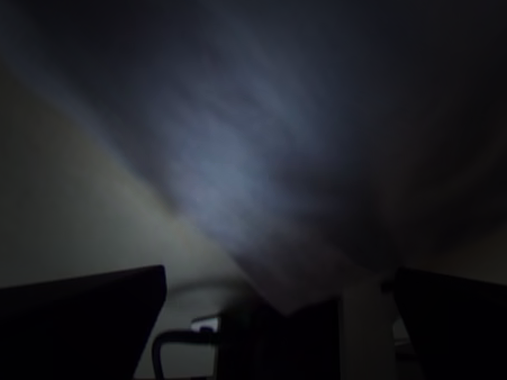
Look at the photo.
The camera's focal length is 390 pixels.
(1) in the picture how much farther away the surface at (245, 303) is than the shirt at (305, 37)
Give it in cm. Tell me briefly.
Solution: Looks like 9.3 cm.
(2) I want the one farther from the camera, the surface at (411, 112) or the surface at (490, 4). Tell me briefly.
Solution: The surface at (411, 112), I'd say.
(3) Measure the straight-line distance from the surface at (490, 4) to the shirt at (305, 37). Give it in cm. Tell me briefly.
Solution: It's about 3.7 cm.
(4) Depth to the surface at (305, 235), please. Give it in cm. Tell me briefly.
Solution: It's 11.7 cm away.
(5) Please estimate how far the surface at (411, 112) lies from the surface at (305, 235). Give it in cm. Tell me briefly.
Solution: Best guess: 5.2 cm.
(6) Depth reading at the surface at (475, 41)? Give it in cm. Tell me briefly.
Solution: Somewhere near 6.4 cm.
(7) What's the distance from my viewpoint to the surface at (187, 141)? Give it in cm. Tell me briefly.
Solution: Its depth is about 9.2 cm.
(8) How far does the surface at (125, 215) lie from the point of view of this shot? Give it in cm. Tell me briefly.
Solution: Looks like 11.8 cm.
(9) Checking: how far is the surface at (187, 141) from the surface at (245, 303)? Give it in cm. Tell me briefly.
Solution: Close to 9.4 cm.
